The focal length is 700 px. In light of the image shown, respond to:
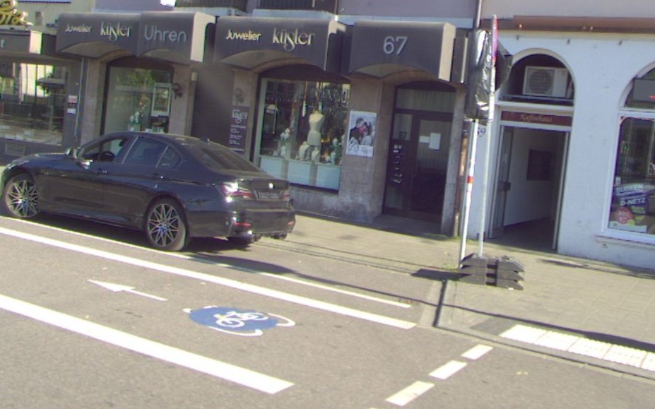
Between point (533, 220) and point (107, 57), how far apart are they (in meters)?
10.9

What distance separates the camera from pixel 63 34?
16.2 m

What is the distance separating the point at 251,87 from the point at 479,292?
8.27m

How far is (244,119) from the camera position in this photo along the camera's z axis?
49.8ft

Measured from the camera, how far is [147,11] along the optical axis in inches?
651

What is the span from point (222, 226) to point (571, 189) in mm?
6298

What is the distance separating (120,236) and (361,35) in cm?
530

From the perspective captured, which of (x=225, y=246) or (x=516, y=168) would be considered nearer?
(x=225, y=246)

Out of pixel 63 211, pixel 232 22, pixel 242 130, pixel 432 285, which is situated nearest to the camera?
pixel 432 285

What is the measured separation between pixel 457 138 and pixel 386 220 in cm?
226

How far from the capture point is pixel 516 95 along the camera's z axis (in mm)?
13718

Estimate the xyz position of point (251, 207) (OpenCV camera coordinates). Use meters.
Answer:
(-0.97, 0.03, 9.06)

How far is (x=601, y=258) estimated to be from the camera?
1154 cm

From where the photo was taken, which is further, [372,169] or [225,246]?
[372,169]

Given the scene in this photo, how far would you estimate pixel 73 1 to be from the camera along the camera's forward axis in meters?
17.8

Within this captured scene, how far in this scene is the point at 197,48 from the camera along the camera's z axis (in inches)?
550

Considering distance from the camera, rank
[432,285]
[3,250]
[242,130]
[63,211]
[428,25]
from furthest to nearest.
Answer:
[242,130] → [428,25] → [63,211] → [432,285] → [3,250]

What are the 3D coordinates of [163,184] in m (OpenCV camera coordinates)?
(-2.09, -0.27, 9.12)

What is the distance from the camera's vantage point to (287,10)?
13.9 m

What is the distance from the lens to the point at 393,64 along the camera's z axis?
39.4ft

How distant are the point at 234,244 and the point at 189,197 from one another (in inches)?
68.7

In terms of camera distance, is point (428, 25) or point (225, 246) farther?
point (428, 25)

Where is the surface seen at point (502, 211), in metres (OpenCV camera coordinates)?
(3.48, 0.14, 13.69)
